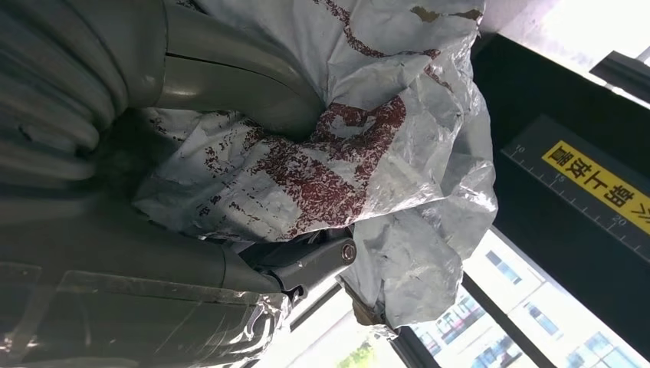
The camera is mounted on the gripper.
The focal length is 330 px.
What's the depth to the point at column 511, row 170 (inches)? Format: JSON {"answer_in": 11}
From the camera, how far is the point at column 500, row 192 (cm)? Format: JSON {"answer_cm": 27}
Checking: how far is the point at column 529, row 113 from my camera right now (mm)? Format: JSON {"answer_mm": 276}
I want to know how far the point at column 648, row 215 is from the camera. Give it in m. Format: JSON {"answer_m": 0.22}
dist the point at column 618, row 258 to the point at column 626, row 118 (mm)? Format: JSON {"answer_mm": 104}
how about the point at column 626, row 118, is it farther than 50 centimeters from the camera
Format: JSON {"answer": false}
